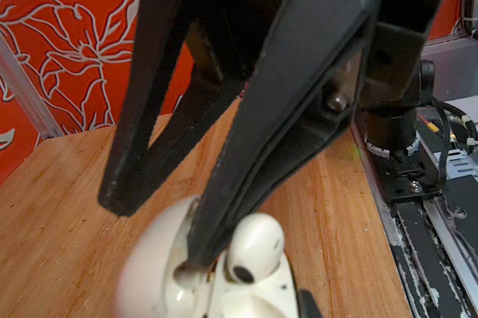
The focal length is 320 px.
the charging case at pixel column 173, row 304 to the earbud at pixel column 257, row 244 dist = 1.0 in
